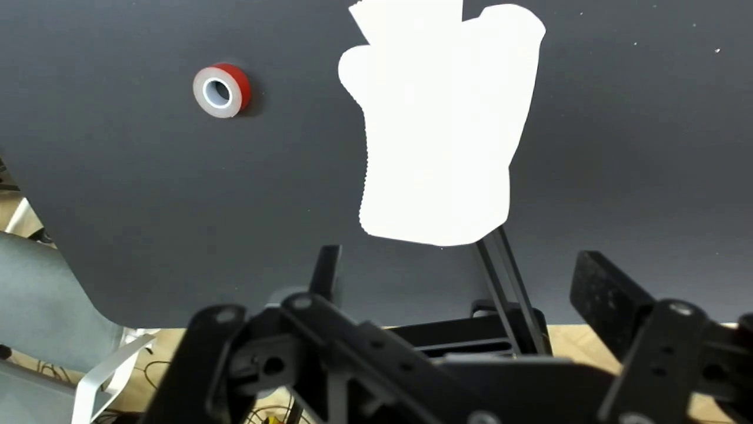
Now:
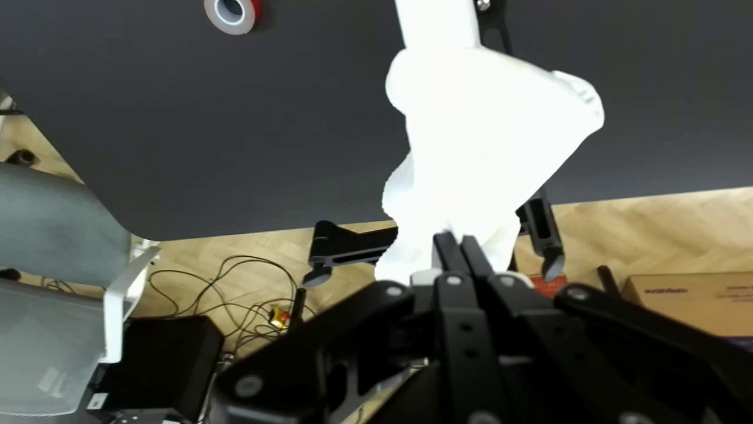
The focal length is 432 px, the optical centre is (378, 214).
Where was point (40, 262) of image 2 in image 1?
[31, 342]
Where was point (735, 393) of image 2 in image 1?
on the gripper
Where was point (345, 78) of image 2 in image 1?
[333, 168]
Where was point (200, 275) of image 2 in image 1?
hidden
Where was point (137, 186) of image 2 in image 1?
[116, 266]
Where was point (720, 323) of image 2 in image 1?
out of view
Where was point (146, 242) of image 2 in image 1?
[140, 329]
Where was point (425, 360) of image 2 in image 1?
on the gripper
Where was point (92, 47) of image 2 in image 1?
[88, 124]
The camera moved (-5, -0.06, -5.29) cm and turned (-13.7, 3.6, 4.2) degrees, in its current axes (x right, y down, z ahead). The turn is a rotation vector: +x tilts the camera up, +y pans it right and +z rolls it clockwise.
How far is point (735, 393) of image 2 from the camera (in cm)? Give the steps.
Same point in image 1: it moves with the camera, so can't triangulate
Depth by eye: about 8.7 cm
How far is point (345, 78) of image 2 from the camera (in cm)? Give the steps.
Same point in image 1: (333, 168)
Lens distortion: small
Corrected for the turn = (333, 168) rotated by (13.7, -3.6, -4.2) degrees = (294, 63)
Disparity in x = 294 - 345 = -51 px
Pixels from centre = 294 - 378 = -84 px
Depth = (focal length * move right - pixels from centre * move ahead) / disparity = (432 * (-5) - (-84) * (-5.29)) / (-51) = (-2160 - 444.36) / (-51) = -2604.36 / (-51) = 51.1 cm
